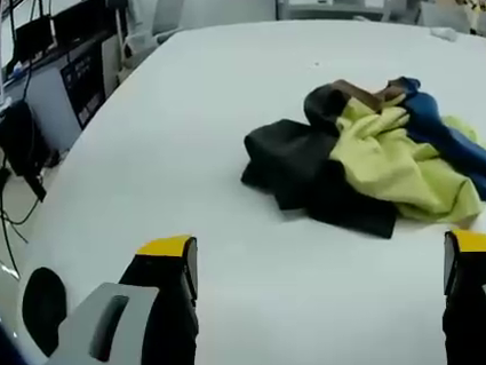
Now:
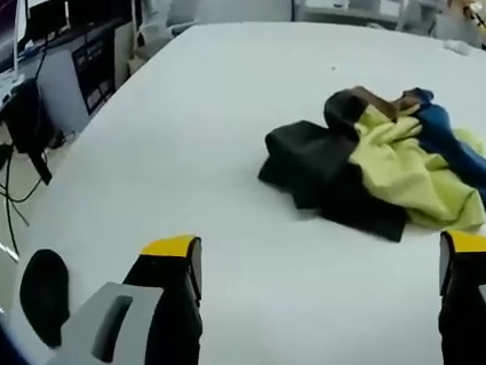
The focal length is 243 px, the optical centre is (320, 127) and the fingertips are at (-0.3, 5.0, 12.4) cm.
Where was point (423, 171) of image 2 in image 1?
[411, 162]
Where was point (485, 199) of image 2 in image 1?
[480, 187]
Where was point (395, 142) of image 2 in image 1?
[380, 134]
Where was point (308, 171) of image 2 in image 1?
[289, 170]
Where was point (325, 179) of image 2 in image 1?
[306, 178]
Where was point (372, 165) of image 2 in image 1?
[355, 160]
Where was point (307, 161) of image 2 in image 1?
[287, 161]
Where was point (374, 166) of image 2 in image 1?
[357, 161]
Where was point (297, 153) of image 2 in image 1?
[278, 153]
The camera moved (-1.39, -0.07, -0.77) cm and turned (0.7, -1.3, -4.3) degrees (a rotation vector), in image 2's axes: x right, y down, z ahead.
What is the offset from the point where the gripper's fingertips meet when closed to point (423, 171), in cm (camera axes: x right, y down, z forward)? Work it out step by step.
In image 1: (411, 162)
Lens distortion: small
Corrected for the turn = (411, 162) rotated by (-0.7, 1.3, 4.3) degrees = (414, 172)
Parallax in x = 414 − 423 = -9 px, too small to triangulate
Depth by eye ≈ 22.0 cm
Right of the camera ≈ 10.0 cm
Down from the camera ≈ 4.2 cm
Offset = (right, down, depth) − fingertips = (10.0, 4.2, 22.0) − (-0.3, 5.0, 12.4) = (10.3, -0.8, 9.6) cm
Between the fingers? no
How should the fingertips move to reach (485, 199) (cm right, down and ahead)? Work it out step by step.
In image 1: (480, 187)
Lens distortion: too large to triangulate
Depth by eye ≈ 22.9 cm
Right of the camera ≈ 19.4 cm
Down from the camera ≈ 8.4 cm
Offset = (right, down, depth) − fingertips = (19.4, 8.4, 22.9) − (-0.3, 5.0, 12.4) = (19.7, 3.4, 10.5) cm
Between the fingers? no
